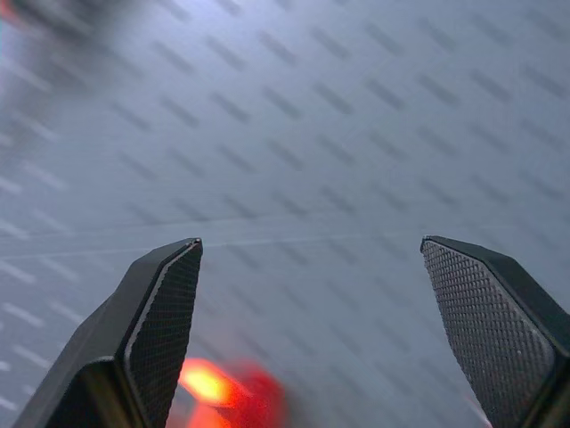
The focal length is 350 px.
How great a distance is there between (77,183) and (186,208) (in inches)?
3.19

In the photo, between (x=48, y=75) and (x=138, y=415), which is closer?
(x=138, y=415)

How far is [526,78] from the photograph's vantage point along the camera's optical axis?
0.231m

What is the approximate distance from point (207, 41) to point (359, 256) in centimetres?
18.3

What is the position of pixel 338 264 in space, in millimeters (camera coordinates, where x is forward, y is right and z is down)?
(267, 41, 37)

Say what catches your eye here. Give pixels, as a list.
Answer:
- blurred red handle (223, 388)

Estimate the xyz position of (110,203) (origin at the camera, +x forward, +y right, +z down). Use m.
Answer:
(0.260, -0.129, -0.009)

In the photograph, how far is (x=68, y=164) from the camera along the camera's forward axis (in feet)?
0.825

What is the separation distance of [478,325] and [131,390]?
7.1cm

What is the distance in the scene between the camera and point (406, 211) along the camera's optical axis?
0.258 metres

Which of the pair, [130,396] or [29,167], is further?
[29,167]

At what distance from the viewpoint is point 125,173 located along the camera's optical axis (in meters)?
0.253

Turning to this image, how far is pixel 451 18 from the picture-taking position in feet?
0.723

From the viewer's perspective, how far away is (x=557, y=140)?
0.244m

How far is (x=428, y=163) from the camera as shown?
0.248m

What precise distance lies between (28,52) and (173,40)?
3.78 inches

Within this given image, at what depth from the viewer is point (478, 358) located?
0.254 ft
